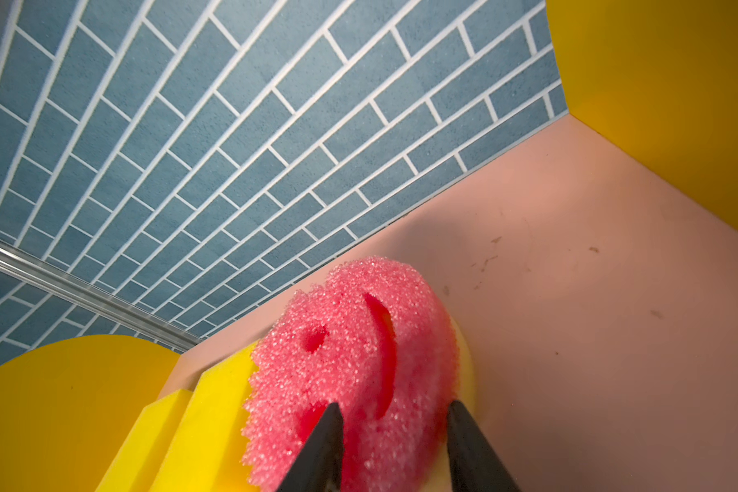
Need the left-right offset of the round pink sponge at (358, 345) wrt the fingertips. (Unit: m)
0.011 m to the left
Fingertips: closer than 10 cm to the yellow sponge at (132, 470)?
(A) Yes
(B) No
B
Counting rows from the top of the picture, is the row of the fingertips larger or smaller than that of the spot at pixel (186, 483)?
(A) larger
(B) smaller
B
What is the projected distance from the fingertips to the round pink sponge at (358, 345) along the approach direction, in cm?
1.4 cm
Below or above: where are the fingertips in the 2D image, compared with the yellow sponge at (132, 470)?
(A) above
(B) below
A
